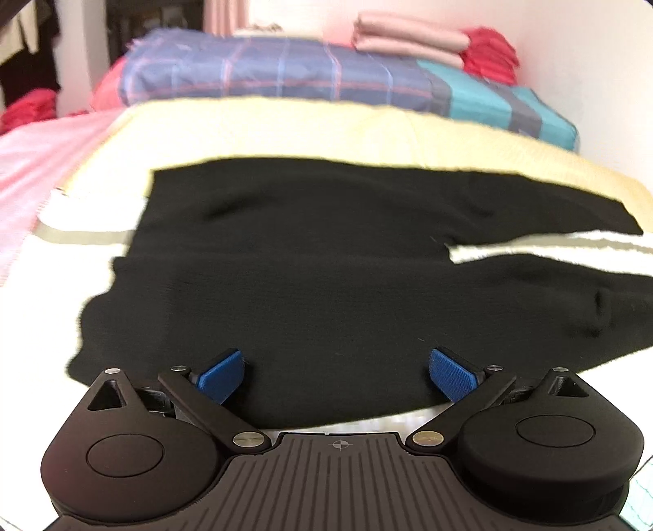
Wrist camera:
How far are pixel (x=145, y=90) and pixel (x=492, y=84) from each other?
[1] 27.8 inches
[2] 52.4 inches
2
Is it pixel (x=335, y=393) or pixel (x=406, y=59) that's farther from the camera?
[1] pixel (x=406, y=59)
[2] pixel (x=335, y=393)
1
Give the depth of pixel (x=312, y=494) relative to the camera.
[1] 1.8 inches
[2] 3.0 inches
1
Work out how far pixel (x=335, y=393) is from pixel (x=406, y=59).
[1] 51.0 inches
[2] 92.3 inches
1
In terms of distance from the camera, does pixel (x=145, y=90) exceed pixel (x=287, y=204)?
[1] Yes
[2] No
1
